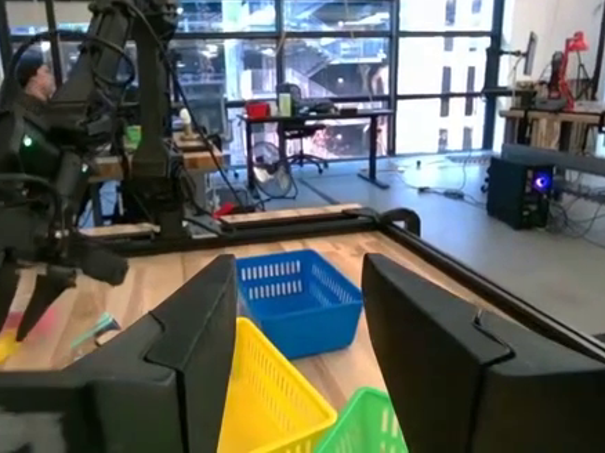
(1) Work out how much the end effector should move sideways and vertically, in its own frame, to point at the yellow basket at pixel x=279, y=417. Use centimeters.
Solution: left: 0.1 cm, down: 22.3 cm
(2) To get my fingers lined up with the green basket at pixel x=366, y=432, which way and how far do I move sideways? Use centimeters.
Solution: right: 5.6 cm
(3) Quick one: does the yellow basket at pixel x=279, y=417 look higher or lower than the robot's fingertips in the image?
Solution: lower
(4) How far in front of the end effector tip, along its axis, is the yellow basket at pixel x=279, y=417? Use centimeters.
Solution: about 17.0 cm
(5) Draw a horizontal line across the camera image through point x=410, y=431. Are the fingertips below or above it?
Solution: above
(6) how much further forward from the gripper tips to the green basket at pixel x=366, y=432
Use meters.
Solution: about 0.130 m
